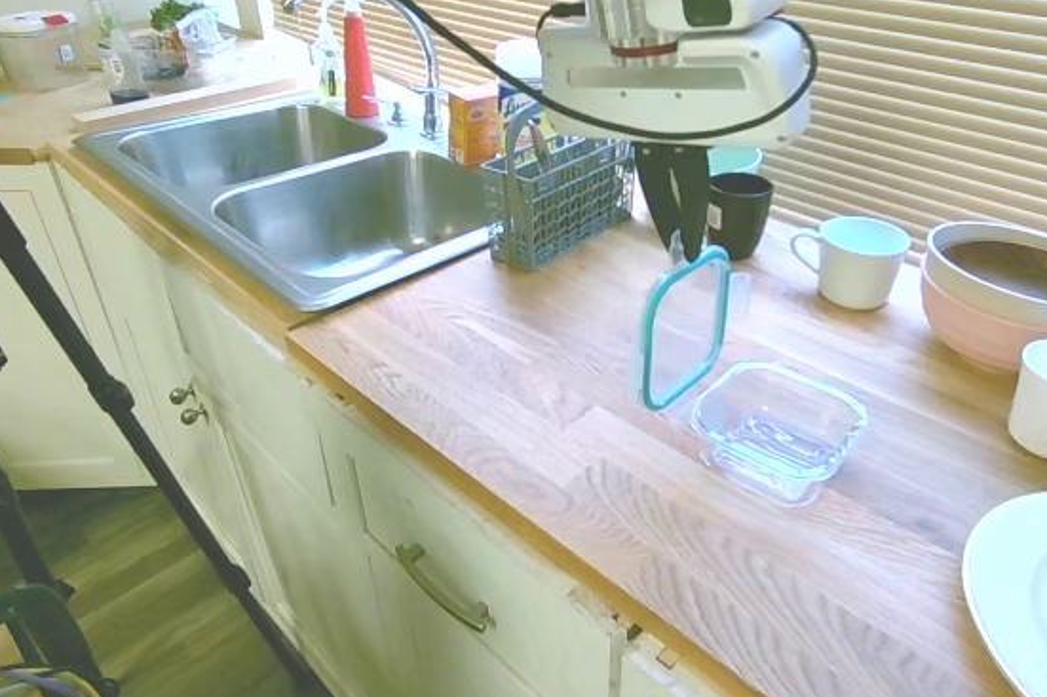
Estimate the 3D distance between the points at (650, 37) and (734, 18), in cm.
6.3
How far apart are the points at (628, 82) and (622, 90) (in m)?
0.008
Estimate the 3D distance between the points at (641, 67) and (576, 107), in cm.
6.7
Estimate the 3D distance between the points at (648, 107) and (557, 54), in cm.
8.1
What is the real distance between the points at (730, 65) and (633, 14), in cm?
6.8
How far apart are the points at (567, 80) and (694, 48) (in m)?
0.117
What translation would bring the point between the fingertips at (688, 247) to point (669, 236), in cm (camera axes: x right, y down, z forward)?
-1.6, -0.8, -0.9
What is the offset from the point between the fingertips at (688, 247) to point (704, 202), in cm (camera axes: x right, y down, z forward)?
0.8, -3.3, -2.5
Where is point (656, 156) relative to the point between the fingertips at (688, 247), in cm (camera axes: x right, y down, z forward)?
-2.9, -6.4, -4.0
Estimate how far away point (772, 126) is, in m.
0.464
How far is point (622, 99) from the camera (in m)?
0.524
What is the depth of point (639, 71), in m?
0.507
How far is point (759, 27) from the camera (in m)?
0.437
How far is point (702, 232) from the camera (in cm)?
56.9
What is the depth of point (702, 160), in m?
0.529
